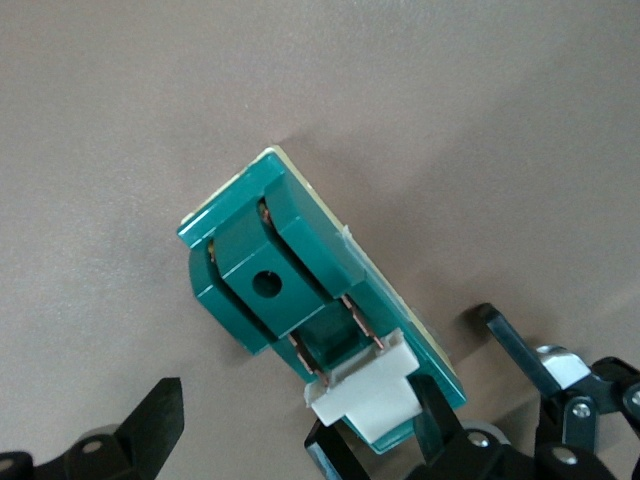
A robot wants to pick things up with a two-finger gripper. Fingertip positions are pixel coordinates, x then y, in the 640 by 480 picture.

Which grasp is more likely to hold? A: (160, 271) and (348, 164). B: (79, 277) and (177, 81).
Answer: A

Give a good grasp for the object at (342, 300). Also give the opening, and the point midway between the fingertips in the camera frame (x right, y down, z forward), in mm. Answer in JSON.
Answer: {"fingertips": [[264, 353], [399, 252]], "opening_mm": 66, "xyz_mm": [3, 24, 146]}

